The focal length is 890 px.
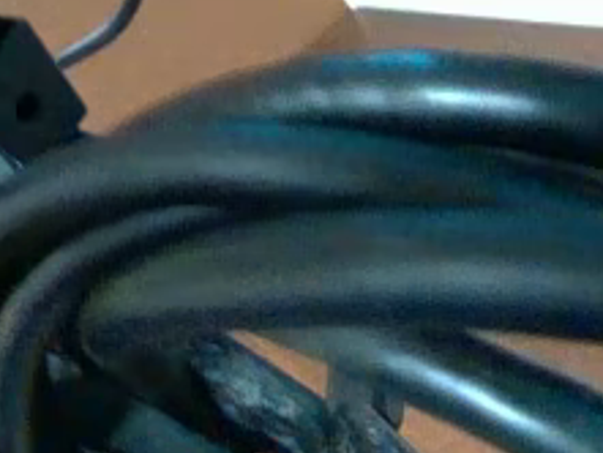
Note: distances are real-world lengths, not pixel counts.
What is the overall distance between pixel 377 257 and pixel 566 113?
0.014 m

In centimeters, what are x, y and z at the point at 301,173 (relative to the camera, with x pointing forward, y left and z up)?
(6.0, 0.0, 0.4)

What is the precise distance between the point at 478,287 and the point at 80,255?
32 millimetres

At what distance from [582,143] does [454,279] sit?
1.2 centimetres

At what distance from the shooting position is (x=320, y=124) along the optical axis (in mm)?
61

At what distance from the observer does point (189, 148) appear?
6.2 cm

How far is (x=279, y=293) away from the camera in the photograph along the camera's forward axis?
6.2 centimetres

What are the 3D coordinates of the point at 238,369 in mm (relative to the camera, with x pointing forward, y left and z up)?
(103, 8, -16)

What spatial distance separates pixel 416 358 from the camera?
67 mm

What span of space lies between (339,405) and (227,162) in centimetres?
4.0

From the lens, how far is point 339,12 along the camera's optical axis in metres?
1.123

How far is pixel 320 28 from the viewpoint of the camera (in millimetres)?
1116

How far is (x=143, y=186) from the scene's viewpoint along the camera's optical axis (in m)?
0.064

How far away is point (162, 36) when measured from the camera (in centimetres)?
102.0

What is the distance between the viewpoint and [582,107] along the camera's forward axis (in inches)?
2.25

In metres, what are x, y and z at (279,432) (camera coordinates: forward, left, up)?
(0.101, 0.003, -0.022)

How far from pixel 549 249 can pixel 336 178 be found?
0.044 ft
